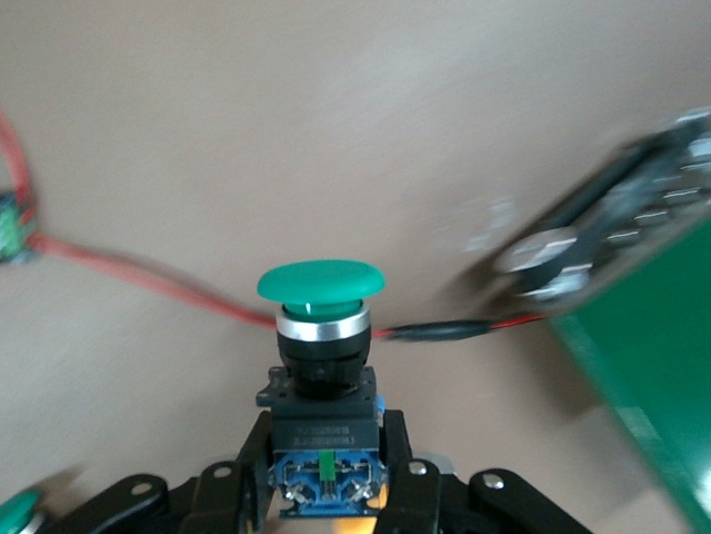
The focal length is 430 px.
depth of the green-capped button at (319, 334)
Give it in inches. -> 5.0
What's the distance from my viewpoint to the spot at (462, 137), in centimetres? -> 22.8
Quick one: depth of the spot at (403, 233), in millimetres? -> 234
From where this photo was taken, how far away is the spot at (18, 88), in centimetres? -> 20.9
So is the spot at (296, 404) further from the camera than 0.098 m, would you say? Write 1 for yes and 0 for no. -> 1
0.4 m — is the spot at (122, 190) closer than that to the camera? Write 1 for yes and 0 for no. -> 1
